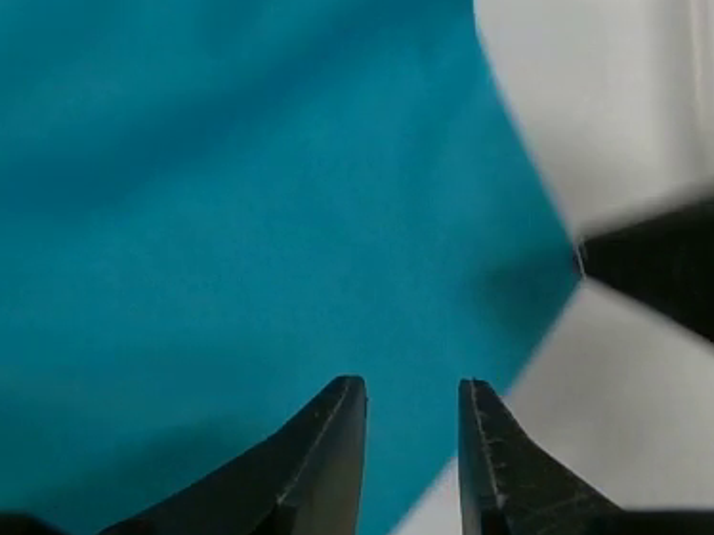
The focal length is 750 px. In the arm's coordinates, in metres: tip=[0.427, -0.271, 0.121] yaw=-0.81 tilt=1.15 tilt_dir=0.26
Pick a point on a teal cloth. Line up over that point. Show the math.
Teal cloth: pixel (197, 178)
Spot straight below the gripper: (171, 380)
Error right in the picture ≈ 0.006 m
Error up in the picture ≈ 0.060 m
Picture right, in the arm's axes = (cos(yaw), sin(yaw)) = (cos(-0.81), sin(-0.81)) = (0.689, -0.724)
Picture up, in the arm's axes = (-sin(yaw), cos(yaw)) = (0.724, 0.689)
Move = error right × picture right + error up × picture up = 0.006 × (0.689, -0.724) + 0.060 × (0.724, 0.689) = (0.048, 0.037) m
New position = tip + move = (0.427, -0.271) + (0.048, 0.037) = (0.475, -0.234) m
Distance to move = √(0.048² + 0.037²) = 0.061 m
Lined up already (within 0.02 m)? 0.061 ≥ 0.02, so no
